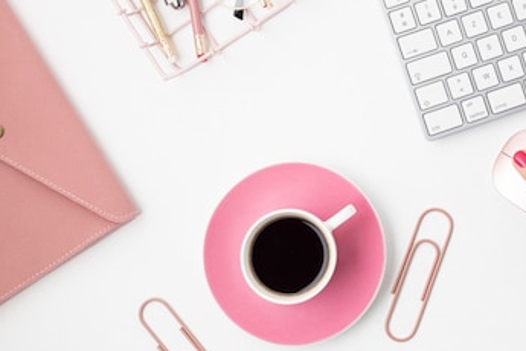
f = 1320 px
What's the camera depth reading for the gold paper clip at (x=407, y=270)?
Its depth is about 31.4 inches.
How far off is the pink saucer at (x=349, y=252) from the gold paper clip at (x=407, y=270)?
Around 1.5 inches, point to point.
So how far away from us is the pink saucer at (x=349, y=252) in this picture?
30.9 inches, roughly.
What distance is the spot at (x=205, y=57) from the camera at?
I'd say 31.0 inches.
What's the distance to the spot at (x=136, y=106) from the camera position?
About 31.5 inches from the camera.
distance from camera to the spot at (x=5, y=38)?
Estimated at 31.2 inches.
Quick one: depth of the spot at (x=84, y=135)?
31.2 inches.
